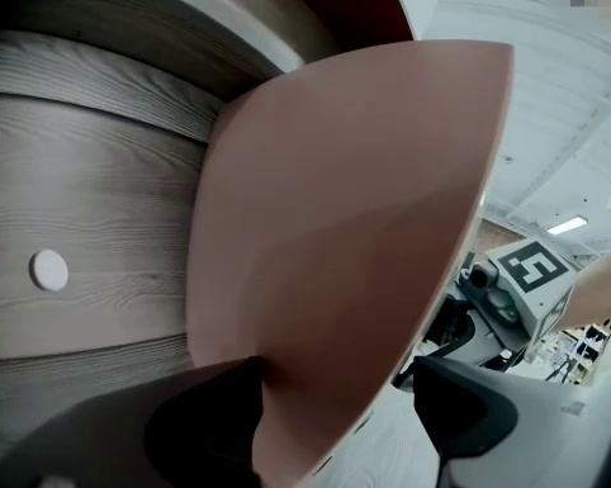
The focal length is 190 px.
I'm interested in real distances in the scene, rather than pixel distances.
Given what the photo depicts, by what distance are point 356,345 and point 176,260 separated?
0.874ft

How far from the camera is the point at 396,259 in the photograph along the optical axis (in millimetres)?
62

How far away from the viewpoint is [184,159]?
209mm

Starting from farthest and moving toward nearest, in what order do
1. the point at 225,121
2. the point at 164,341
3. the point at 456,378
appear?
the point at 164,341 > the point at 225,121 > the point at 456,378

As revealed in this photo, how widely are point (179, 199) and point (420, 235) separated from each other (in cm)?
26.1

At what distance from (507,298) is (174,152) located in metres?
0.371

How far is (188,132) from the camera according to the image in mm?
188

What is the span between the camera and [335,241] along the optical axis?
8.0 centimetres

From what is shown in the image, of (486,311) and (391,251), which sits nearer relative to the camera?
(391,251)

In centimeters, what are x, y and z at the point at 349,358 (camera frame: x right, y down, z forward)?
(1.6, 4.5, 6.6)

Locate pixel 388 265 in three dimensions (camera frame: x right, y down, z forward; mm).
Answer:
(29, 7, 63)

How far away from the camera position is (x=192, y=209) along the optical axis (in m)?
0.239

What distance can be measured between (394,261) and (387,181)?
31 mm

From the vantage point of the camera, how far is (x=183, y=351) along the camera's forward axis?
0.242 meters

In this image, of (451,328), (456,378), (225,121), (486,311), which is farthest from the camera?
(225,121)

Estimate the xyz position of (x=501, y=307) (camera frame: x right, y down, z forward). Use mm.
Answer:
(165, 50, 106)

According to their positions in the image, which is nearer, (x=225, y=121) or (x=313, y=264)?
(x=313, y=264)

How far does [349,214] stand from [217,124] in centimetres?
22.1

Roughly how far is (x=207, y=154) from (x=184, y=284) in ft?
0.589

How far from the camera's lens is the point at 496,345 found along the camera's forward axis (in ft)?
0.306

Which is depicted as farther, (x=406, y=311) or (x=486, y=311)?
(x=486, y=311)

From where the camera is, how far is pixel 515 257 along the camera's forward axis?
0.398 feet

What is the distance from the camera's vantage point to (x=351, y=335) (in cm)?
6.7
